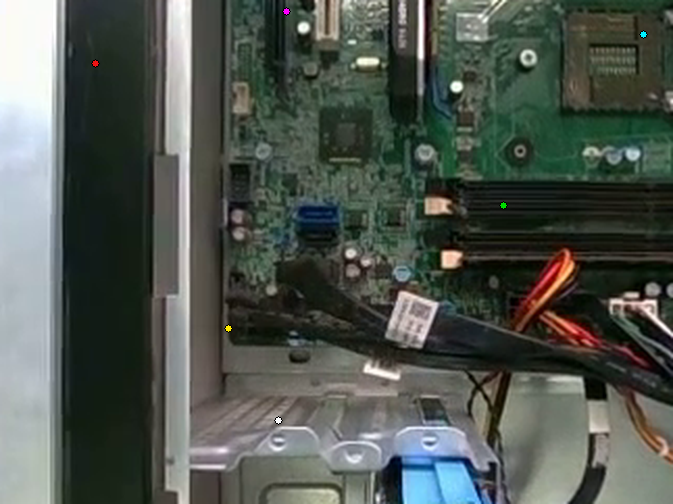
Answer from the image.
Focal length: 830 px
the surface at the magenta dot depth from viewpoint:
13.5 inches
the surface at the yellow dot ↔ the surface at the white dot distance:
3.2 inches
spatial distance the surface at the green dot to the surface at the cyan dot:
3.6 inches
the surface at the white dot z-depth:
10.5 inches
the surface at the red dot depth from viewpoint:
7.4 inches
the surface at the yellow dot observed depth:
13.4 inches
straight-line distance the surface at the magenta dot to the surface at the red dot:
6.6 inches
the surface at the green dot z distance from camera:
13.0 inches
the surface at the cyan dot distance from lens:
13.2 inches
